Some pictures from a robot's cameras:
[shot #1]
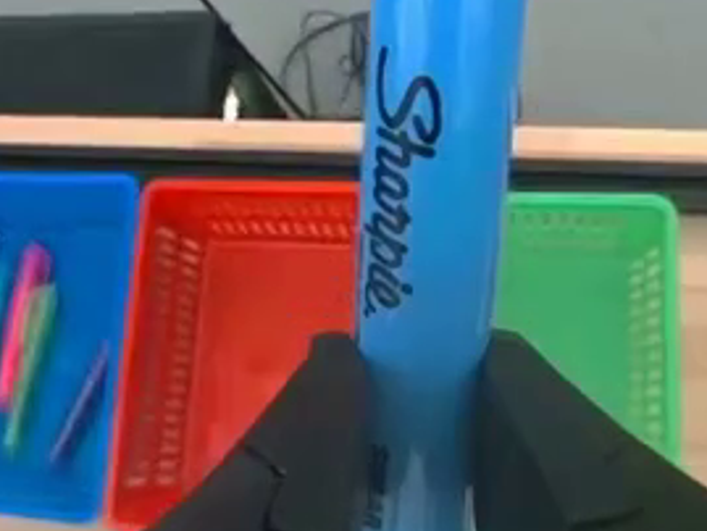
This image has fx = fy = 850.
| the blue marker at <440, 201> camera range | 3.7 in. |
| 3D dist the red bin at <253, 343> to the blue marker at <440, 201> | 13.0 in. |
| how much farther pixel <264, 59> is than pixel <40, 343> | 37.3 in. |
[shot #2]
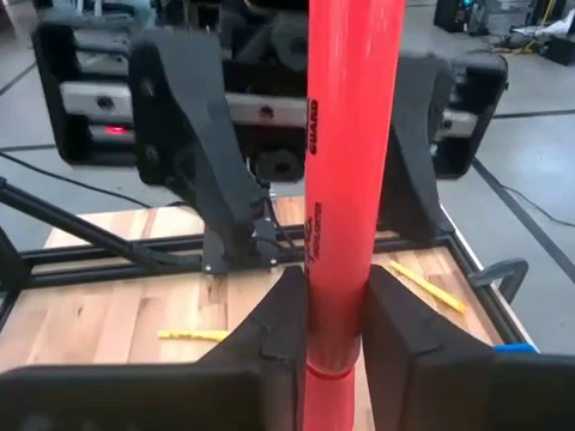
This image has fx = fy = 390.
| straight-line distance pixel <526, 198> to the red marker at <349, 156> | 97.9 in. |
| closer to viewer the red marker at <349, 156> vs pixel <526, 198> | The red marker at <349, 156>. |
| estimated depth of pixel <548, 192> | 87.1 in. |
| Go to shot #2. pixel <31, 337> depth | 22.2 in. |
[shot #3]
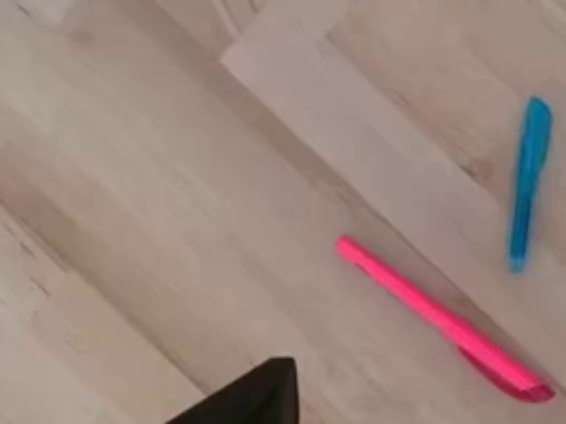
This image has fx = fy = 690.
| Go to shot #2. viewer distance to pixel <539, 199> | 85.3 in. |
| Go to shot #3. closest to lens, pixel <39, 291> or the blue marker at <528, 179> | The blue marker at <528, 179>. |
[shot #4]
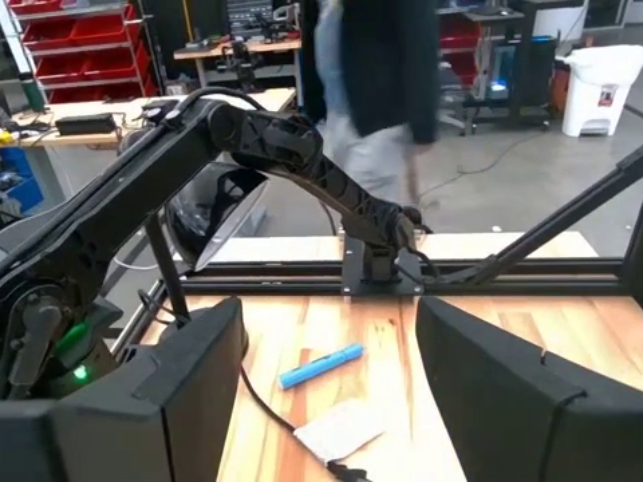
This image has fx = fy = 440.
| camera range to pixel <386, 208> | 24.2 in. |
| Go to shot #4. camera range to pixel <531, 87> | 144.8 in. |
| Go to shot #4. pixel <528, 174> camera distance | 119.6 in. |
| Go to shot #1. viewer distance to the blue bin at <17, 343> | 16.9 in. |
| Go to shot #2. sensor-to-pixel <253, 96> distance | 6.1 in. |
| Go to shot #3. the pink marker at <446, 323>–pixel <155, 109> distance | 7.6 in. |
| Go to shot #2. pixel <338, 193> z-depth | 3.2 in. |
